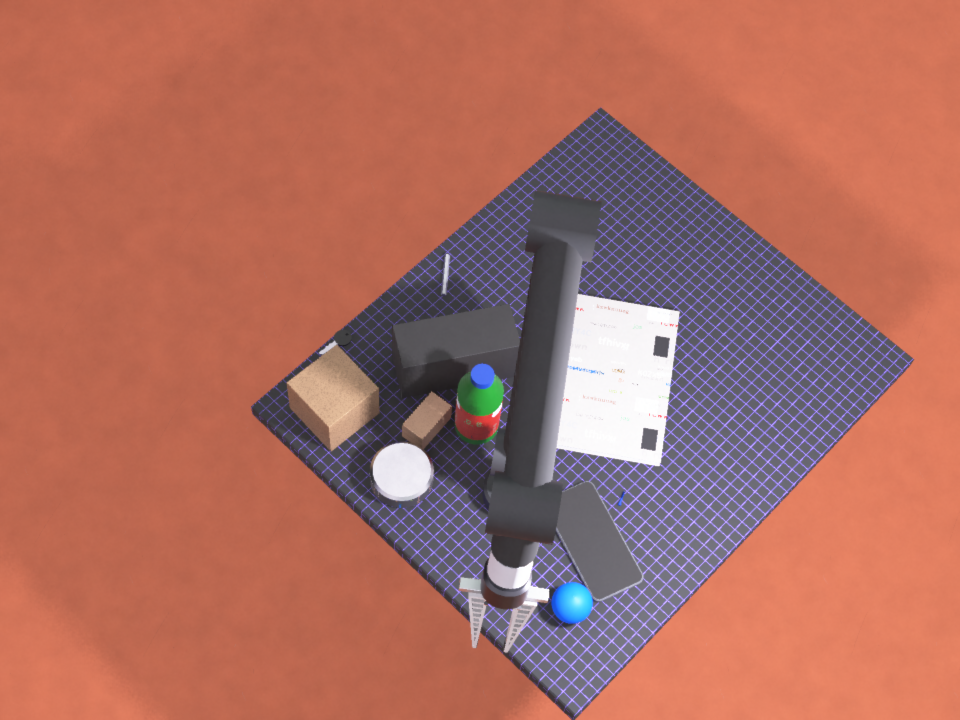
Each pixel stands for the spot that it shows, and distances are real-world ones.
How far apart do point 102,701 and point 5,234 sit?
98.9 cm

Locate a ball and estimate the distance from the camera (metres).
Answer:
(572, 602), 1.970 metres

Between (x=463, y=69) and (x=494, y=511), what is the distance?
2.057 meters

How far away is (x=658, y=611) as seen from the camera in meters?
2.025

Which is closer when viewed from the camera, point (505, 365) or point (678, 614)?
point (505, 365)

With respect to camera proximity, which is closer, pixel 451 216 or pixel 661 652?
pixel 661 652

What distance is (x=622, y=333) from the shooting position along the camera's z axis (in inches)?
86.25

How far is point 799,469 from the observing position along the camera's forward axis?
6.972 ft

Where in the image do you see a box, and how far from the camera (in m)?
(453, 348), 2.072 m

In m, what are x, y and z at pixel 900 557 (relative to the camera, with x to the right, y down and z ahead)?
(0.792, 0.372, 2.922)

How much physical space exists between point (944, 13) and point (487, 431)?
1973 millimetres

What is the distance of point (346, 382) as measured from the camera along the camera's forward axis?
6.751 feet

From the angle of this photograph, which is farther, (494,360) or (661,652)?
(661,652)

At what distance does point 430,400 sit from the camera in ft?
6.883

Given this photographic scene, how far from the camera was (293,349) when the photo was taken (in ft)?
10.006

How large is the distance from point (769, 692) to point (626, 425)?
897 mm

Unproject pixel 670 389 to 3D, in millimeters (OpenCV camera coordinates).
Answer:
(266, 41, 2169)

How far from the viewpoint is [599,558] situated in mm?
2044

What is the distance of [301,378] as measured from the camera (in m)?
2.057
